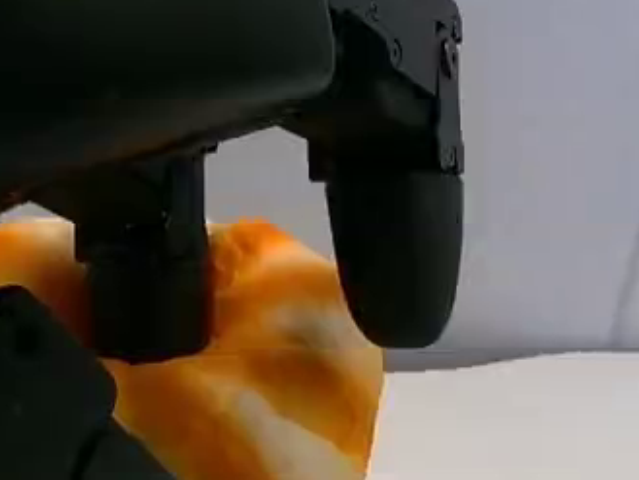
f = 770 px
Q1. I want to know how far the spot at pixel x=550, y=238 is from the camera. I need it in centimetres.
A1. 48.5 centimetres

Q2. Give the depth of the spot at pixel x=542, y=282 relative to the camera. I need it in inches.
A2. 19.6 inches

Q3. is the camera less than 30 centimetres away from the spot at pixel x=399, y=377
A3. no

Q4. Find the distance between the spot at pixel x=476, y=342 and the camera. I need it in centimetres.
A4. 51.8 centimetres

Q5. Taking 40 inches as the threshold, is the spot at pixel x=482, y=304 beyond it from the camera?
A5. no

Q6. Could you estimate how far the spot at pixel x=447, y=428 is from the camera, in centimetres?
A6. 42.2 centimetres

